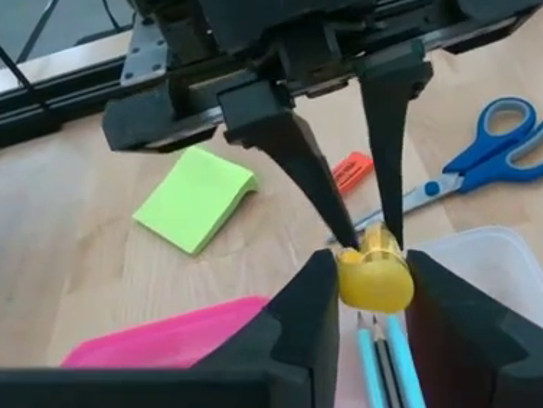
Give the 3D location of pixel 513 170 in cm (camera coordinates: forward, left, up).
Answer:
(29.3, -16.1, 2.2)

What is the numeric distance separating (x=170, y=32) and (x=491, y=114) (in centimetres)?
32.0

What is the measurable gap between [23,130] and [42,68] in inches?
5.58

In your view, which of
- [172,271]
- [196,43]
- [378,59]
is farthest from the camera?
[196,43]

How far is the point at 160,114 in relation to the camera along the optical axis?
18.9 centimetres

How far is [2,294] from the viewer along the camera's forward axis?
382 millimetres

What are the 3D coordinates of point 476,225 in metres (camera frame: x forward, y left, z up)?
(0.287, -0.132, -0.014)

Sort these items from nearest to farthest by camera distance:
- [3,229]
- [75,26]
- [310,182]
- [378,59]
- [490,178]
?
[378,59] < [310,182] < [490,178] < [3,229] < [75,26]

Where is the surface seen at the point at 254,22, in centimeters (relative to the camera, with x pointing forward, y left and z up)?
(13.7, 0.5, 5.3)

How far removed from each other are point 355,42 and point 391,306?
0.122m

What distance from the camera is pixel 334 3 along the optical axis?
0.132m

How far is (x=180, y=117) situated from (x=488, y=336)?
0.154 metres

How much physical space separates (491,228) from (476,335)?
0.670 feet

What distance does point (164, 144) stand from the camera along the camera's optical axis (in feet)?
0.674

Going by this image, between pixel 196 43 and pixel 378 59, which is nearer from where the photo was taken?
pixel 378 59

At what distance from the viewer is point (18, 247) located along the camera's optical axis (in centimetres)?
41.4

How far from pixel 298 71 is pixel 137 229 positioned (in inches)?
9.91

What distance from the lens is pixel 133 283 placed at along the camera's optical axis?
13.67 inches

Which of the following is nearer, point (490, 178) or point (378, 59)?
point (378, 59)

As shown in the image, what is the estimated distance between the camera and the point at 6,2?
11.964ft

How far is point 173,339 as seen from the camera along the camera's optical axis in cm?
27.6

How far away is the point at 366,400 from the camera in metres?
0.239

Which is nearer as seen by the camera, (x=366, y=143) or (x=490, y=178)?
(x=490, y=178)
